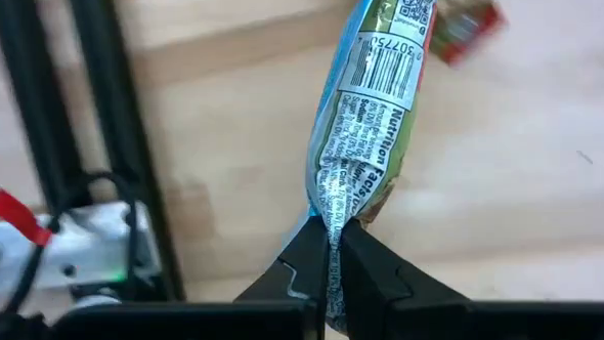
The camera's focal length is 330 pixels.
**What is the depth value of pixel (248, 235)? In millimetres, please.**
Pixel (248, 235) sits about 229 mm away.

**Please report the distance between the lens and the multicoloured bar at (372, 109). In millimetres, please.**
103 mm.

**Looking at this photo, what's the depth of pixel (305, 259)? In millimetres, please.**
Pixel (305, 259) sits about 75 mm away.

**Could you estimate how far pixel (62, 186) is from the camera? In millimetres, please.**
Depth: 215 mm.

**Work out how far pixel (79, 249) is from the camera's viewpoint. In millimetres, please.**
Its depth is about 216 mm.

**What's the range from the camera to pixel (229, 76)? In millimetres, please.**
I'd estimate 213 mm.

